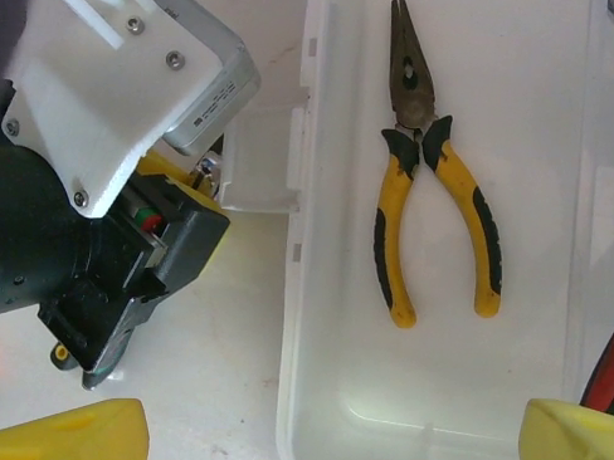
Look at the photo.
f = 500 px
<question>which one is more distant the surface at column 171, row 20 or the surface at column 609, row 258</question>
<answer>I think the surface at column 609, row 258.</answer>
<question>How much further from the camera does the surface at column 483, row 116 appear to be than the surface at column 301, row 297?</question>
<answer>4.9 cm more distance.</answer>
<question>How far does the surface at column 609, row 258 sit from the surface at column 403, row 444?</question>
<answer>Estimated: 13.0 cm.</answer>
